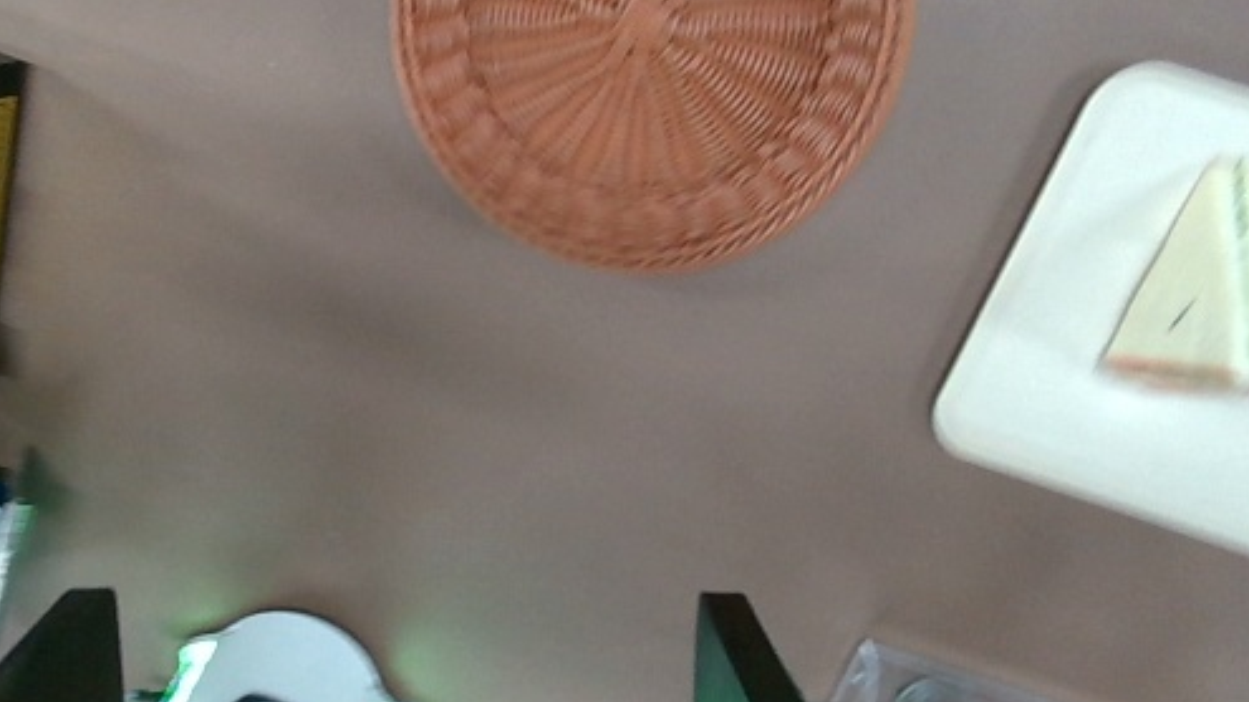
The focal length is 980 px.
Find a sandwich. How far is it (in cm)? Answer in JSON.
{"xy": [1202, 306], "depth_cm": 55.6}
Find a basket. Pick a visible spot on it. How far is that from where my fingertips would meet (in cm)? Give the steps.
Where the fingertips would meet: pixel (415, 607), depth: about 16.3 cm
Basket: pixel (654, 3), depth: about 59.2 cm
Forward = object depth - fingertip depth = 59.2 - 16.3 = 42.9 cm
Right of the fingertips: about 11.3 cm
Down from the fingertips: about -22.8 cm
Straight-line distance = sqrt(forward^2 + right^2 + down^2) = sqrt(42.9^2 + 11.3^2 + (-22.8)^2) = 49.9 cm
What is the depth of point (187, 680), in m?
0.757
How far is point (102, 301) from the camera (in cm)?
73.7
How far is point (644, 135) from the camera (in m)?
0.618
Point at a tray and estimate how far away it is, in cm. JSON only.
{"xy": [1088, 407], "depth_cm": 63.8}
